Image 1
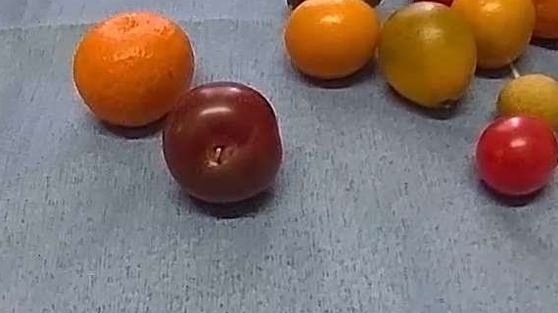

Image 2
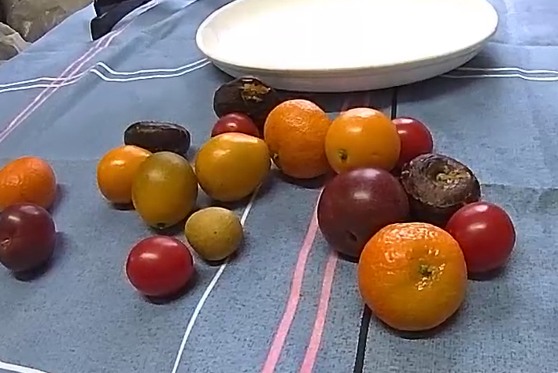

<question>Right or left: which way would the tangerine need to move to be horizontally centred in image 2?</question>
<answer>left</answer>
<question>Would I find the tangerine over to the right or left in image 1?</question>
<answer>left</answer>
